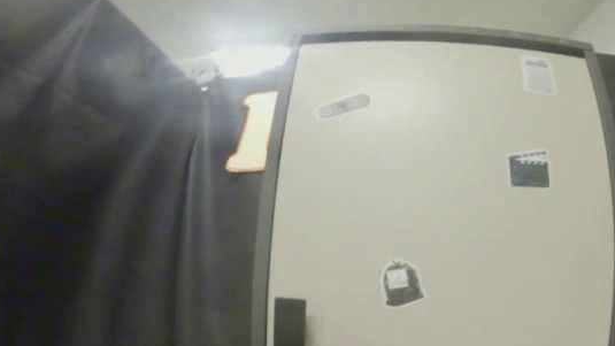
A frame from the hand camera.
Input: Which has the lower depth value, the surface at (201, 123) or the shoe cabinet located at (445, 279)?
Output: shoe cabinet located at (445, 279)
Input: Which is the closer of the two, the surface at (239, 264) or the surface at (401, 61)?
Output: surface at (401, 61)
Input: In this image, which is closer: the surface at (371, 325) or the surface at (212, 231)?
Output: surface at (371, 325)
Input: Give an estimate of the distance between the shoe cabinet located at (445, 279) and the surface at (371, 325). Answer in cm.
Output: 8.2
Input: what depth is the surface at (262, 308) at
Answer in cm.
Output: 34.1
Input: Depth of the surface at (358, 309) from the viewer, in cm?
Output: 31.3
